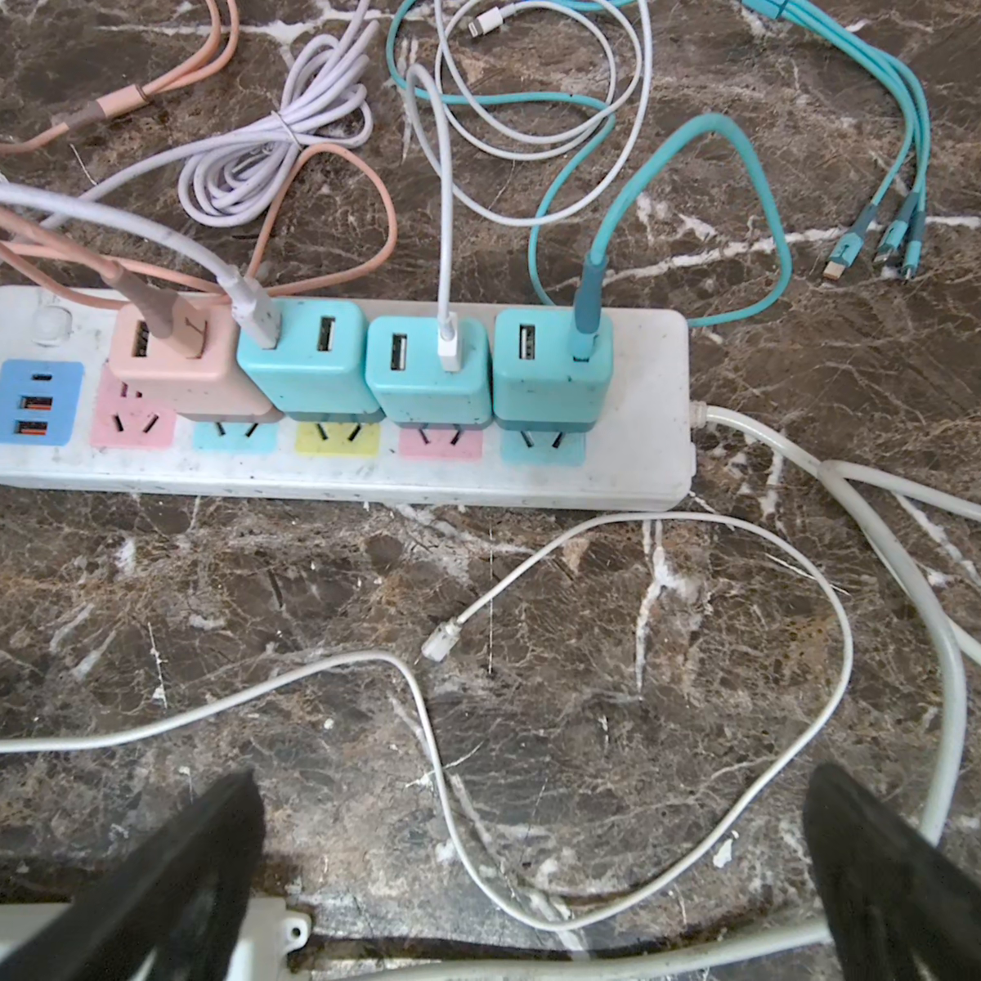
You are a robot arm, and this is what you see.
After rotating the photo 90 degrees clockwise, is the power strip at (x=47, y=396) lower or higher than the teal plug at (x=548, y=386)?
higher
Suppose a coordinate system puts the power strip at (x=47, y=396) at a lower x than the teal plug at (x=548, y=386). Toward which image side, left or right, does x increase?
right
